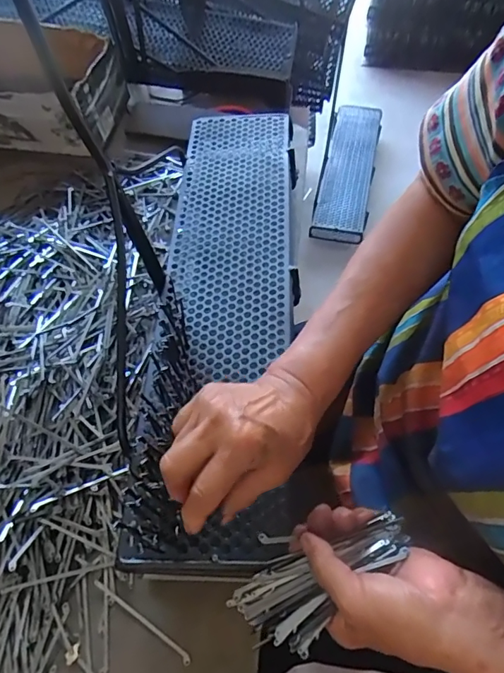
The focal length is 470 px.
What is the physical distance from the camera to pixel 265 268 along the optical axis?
0.526 m

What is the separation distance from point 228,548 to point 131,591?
0.423ft

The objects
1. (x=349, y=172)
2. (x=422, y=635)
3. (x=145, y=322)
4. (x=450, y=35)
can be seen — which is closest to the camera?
(x=422, y=635)

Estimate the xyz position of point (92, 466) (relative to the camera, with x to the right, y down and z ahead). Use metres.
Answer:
(-0.157, 0.128, 0.458)

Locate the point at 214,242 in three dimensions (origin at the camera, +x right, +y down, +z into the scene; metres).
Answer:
(-0.045, -0.113, 0.559)

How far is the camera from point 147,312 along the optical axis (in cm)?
58.7

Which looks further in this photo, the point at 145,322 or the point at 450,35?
the point at 450,35

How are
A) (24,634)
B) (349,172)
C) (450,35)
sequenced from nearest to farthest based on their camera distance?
(24,634)
(349,172)
(450,35)

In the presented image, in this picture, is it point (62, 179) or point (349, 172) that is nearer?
point (62, 179)

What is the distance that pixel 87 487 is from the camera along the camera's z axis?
1.501ft

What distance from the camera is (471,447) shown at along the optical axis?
0.279 metres

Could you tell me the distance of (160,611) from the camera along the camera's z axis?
16.74 inches

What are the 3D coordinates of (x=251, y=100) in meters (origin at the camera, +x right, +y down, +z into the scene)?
(-0.001, -0.426, 0.841)

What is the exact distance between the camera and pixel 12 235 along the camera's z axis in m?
0.666

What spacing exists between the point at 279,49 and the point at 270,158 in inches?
15.38

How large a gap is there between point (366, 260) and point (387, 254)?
1.7 cm

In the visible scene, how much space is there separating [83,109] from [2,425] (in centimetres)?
48.2

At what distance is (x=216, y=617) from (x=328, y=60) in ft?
3.625

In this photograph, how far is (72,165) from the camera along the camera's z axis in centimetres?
76.6

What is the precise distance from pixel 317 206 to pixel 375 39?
0.826m

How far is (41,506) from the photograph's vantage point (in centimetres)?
44.2

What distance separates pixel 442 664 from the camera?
0.908 feet

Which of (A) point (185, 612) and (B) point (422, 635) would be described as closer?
(B) point (422, 635)
